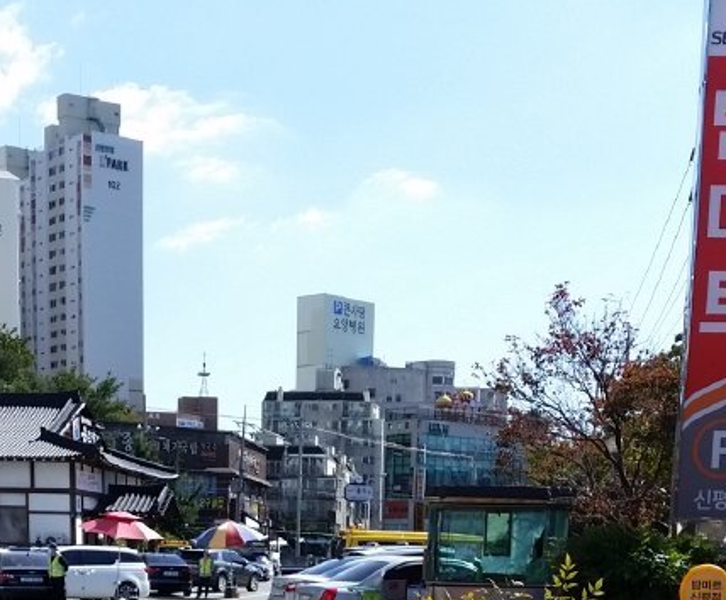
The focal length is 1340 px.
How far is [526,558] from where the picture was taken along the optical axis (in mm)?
16550

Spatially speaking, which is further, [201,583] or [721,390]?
[201,583]

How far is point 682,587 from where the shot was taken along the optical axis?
39.9 ft

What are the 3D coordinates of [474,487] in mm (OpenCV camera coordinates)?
(1385, 2339, 16686)

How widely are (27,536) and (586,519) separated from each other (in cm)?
3051

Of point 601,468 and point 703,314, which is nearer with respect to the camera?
point 703,314

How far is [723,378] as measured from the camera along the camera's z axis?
18.1 meters

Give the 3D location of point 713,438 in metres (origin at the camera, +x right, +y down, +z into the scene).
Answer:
(4.74, 1.87, 18.24)

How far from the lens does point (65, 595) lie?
31084 mm

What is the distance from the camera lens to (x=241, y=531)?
4526 cm

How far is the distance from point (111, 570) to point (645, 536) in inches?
818

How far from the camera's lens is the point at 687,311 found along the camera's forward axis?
1817cm

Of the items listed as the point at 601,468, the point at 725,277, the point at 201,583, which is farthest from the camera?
the point at 201,583

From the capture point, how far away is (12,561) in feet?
101

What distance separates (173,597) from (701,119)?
2885 centimetres

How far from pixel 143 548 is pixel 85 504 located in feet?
28.4

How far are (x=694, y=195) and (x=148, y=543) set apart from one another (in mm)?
46799

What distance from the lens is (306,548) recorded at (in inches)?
2535

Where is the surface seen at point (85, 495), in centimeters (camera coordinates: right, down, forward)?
(-1075, 760, 5135)

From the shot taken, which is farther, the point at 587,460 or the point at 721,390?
the point at 587,460

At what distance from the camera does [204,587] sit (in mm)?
41359

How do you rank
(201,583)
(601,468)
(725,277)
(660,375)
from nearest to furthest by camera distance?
1. (725,277)
2. (660,375)
3. (601,468)
4. (201,583)

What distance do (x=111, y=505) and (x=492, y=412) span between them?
97.9 ft
